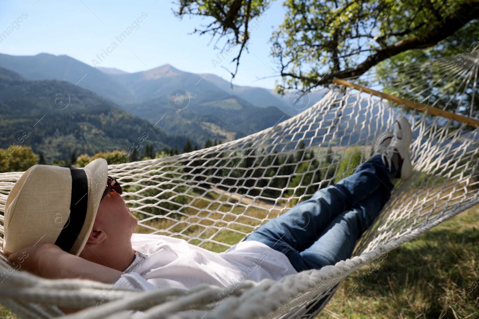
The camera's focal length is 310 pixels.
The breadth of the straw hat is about 27 centimetres.
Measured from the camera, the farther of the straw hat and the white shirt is the white shirt.
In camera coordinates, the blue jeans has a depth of 119 centimetres.
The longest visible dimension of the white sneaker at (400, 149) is 29 centimetres.
